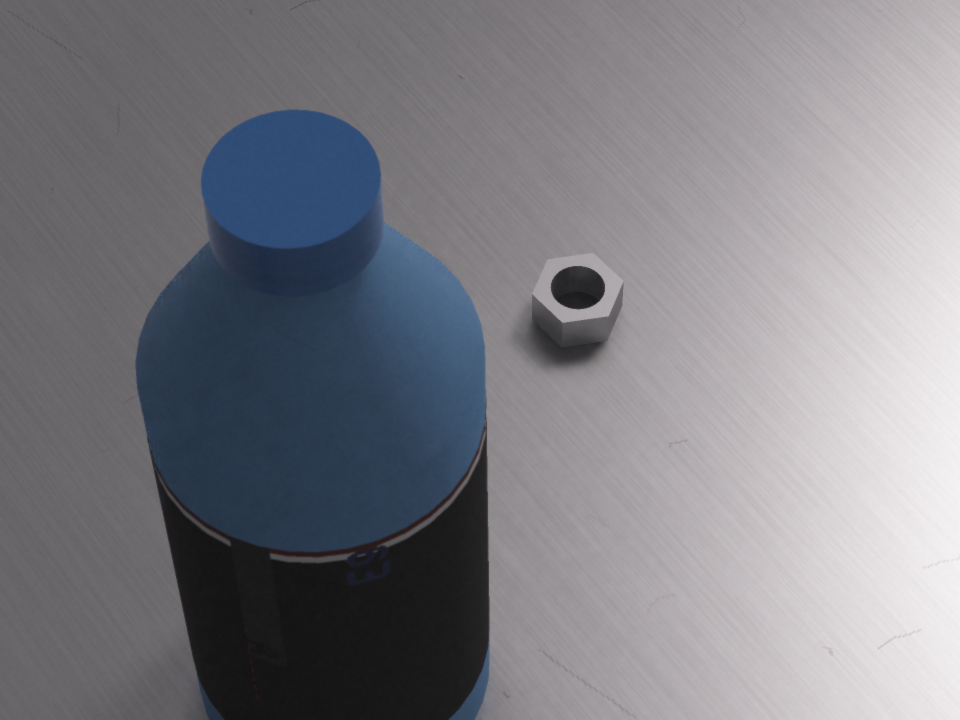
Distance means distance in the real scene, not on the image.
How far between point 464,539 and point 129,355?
0.150 meters

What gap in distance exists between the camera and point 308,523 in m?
0.453

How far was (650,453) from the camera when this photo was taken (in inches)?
23.29

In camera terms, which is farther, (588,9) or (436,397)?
(588,9)

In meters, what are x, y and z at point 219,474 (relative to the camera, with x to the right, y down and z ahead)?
(-0.046, 0.020, 0.449)

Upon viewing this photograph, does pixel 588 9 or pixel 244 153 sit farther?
pixel 588 9

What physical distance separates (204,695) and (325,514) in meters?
0.108

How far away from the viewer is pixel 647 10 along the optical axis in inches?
26.49

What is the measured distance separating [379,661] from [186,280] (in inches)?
3.61

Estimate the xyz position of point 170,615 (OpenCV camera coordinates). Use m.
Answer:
(-0.069, 0.057, 0.568)

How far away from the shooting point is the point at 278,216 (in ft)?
1.378

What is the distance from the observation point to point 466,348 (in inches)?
18.10

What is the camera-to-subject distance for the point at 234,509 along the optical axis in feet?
1.491

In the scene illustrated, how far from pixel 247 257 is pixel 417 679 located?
4.87 inches

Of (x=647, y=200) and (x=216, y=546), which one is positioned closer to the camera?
(x=216, y=546)

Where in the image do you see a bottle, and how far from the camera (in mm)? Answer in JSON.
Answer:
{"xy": [320, 442], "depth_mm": 443}

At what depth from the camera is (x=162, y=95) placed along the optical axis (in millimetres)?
657

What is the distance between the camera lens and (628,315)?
2.017 feet
